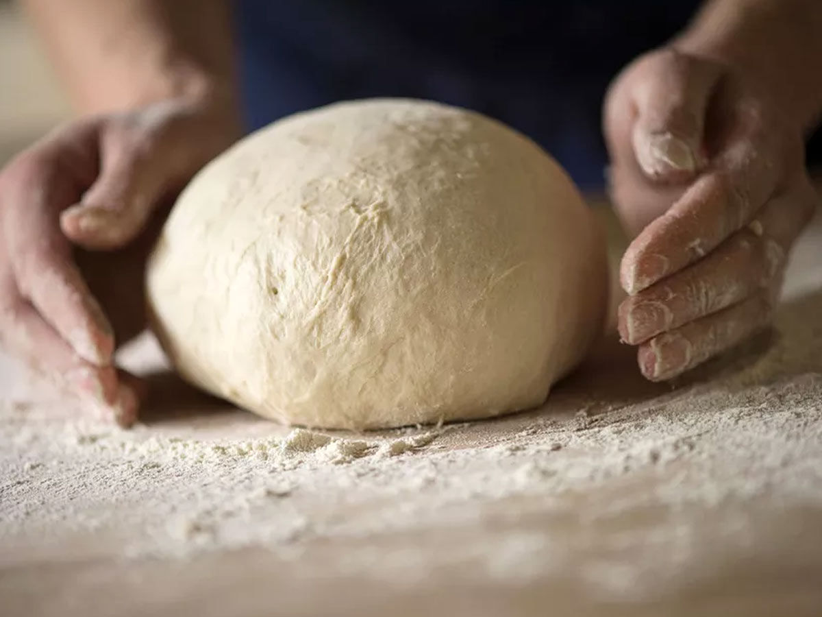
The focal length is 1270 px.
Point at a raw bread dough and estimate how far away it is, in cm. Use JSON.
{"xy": [381, 271], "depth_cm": 52.6}
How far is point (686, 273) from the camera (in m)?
0.54
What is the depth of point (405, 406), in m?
0.53
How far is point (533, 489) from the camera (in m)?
0.45
